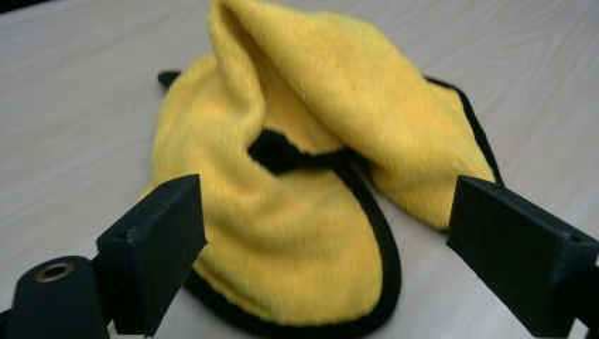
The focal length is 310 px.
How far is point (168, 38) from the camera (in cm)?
28.8
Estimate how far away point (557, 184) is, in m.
0.20
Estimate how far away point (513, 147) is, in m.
0.21
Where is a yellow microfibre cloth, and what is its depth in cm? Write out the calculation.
Position in the image: (307, 98)
Edges: (201, 299), (391, 44)
Apparent size = √((391 - 201)² + (299 - 44)²) = 318 px
Actual size ≈ 18.6 cm
Depth = focal length · actual size / apparent size = 310 · 18.6 / 318 = 18.1 cm
